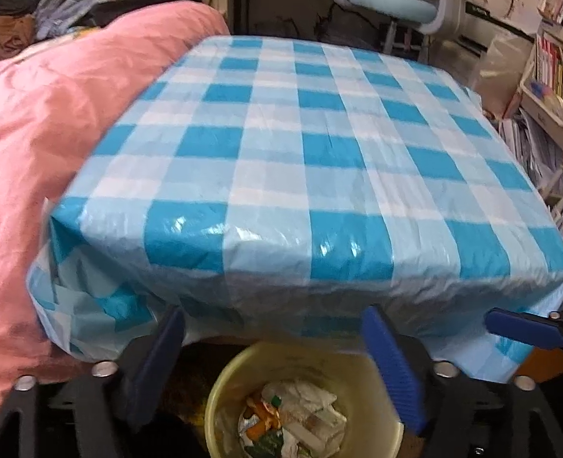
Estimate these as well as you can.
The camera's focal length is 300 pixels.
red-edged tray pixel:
No red-edged tray in this image
more distant of the blue-and-white checked plastic cloth at pixel (299, 147) / the spot at pixel (213, 12):
spot at pixel (213, 12)
Euclidean the spot at pixel (118, 338)–the spot at pixel (33, 90) (cm):
31.4
pixel of the office chair:
(410, 1)
viewer distance to the spot at pixel (434, 398) (cm):
6.6
